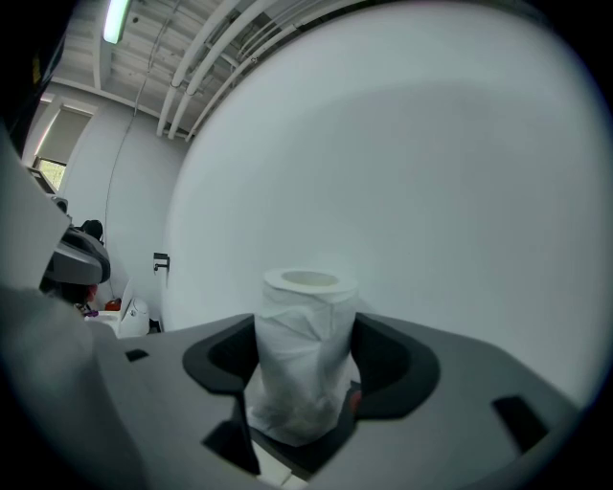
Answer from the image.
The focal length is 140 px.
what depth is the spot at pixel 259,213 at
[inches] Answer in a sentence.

The spot at pixel 259,213 lies at roughly 8.1 inches from the camera.

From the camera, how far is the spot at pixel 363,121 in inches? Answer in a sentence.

Looking through the camera, the spot at pixel 363,121 is about 5.1 inches away.

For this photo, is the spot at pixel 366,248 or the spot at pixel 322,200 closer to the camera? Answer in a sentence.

When the spot at pixel 366,248 and the spot at pixel 322,200 are compared by distance to the camera, the closer is the spot at pixel 366,248.

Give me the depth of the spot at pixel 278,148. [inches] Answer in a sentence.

The camera sees the spot at pixel 278,148 at a depth of 8.1 inches.

